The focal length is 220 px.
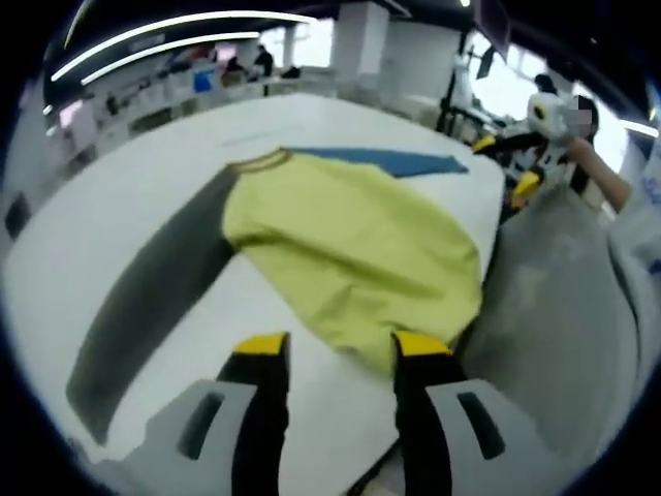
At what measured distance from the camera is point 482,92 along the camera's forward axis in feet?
8.53

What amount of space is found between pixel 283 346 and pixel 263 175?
30.6 cm

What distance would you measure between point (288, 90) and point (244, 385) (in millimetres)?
2750

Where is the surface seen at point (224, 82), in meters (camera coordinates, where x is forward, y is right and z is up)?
(1.654, -1.217, 1.713)

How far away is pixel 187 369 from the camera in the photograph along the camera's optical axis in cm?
12.8

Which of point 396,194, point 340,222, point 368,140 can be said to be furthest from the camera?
point 368,140

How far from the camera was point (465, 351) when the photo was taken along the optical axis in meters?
0.18

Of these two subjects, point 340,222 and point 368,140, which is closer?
point 340,222

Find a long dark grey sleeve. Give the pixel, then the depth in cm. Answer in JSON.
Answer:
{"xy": [155, 299], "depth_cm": 16.2}

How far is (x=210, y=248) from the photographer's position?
0.724 feet

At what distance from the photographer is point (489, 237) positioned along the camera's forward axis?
0.30 m

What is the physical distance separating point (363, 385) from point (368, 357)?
0.03m

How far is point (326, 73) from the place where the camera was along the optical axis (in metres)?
2.30

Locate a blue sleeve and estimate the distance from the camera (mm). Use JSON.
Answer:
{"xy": [387, 161], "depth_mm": 433}

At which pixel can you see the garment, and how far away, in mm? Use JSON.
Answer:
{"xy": [350, 243], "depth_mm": 238}

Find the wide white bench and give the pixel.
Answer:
[93,195]

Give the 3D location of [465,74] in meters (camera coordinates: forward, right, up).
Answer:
(0.699, 0.619, 0.813)

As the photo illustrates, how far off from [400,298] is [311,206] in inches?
6.35

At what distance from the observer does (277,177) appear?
0.33m

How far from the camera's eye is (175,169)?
1.144 ft

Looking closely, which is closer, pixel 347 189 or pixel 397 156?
pixel 347 189
